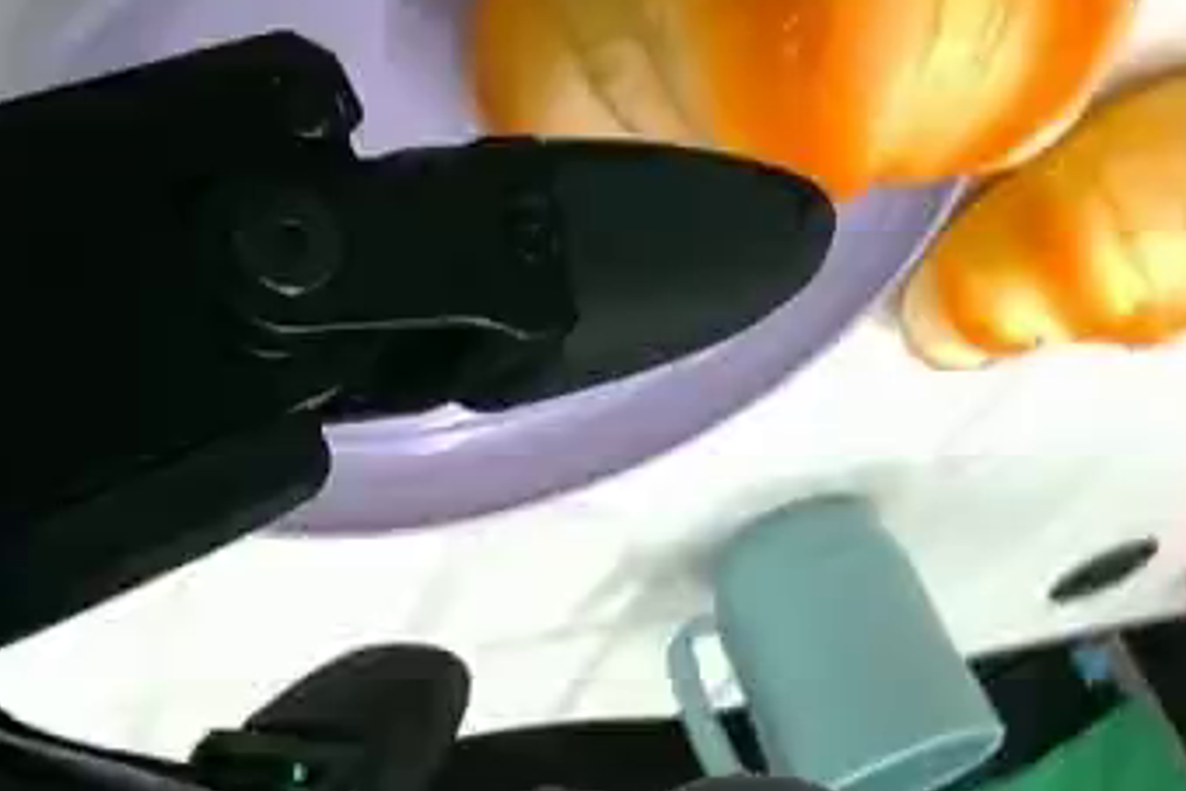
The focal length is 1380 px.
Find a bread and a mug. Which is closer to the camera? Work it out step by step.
Bread: at (1159, 218), depth ≈ 31.7 cm
Mug: at (862, 698), depth ≈ 44.3 cm
Depths: 31.7 < 44.3
Closer to the camera: bread
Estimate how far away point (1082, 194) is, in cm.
31.9
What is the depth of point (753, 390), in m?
0.338
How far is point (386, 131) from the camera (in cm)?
25.4
